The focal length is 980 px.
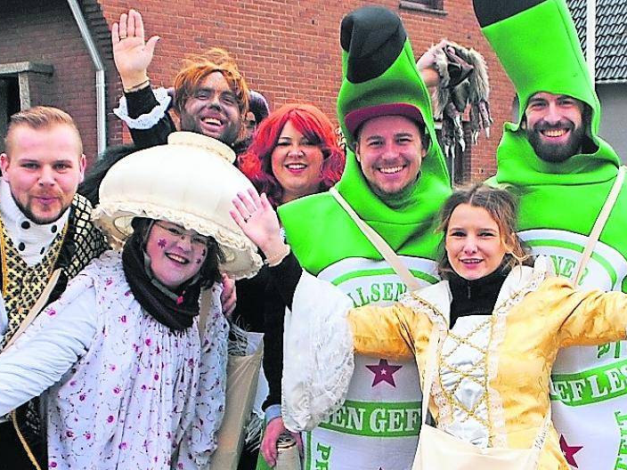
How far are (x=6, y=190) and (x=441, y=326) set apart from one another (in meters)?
1.37

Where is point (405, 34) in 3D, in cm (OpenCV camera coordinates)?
(30, -65, 317)

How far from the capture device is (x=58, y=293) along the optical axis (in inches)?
120

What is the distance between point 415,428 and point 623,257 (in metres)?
0.83

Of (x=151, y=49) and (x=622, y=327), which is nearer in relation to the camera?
(x=622, y=327)

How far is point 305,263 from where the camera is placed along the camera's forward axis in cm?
319

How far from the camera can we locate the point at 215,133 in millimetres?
3950

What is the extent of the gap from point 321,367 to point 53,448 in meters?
0.81

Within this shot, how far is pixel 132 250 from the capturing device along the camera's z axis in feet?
9.74

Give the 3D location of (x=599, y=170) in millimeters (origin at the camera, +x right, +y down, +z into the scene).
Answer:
(915, -206, 3131)

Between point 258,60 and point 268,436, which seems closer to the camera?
point 268,436

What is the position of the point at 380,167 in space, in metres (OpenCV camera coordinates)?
(0.22, -0.22, 3.15)

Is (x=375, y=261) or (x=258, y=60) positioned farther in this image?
(x=258, y=60)

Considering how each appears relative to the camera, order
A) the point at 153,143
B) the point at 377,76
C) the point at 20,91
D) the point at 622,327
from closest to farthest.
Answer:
the point at 622,327 → the point at 377,76 → the point at 153,143 → the point at 20,91

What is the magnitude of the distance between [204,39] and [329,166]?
7832mm

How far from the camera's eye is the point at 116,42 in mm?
3870

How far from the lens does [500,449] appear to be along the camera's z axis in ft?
8.55

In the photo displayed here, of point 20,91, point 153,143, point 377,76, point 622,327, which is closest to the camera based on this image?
point 622,327

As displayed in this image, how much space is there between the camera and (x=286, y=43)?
1227 cm

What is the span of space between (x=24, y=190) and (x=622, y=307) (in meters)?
1.75

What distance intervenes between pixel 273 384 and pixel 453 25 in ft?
37.1

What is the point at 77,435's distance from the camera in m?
2.81

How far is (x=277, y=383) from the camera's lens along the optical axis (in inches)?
135
